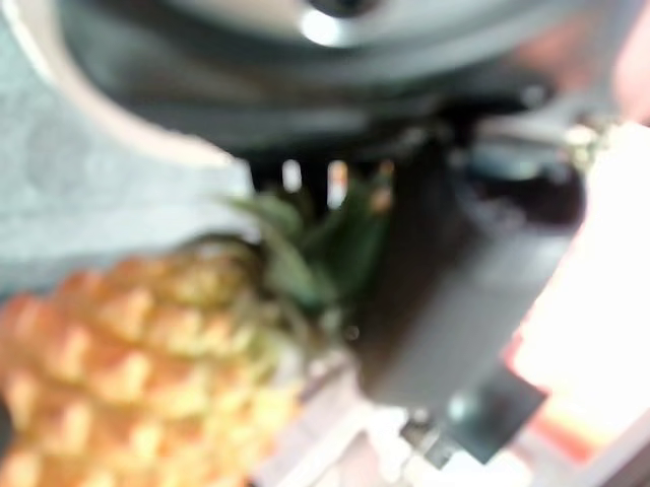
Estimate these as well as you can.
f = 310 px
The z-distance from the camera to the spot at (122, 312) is 9 centimetres.
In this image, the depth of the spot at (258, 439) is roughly 10 centimetres.
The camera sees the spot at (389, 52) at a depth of 4 centimetres.
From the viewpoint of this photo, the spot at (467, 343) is 6 centimetres away.
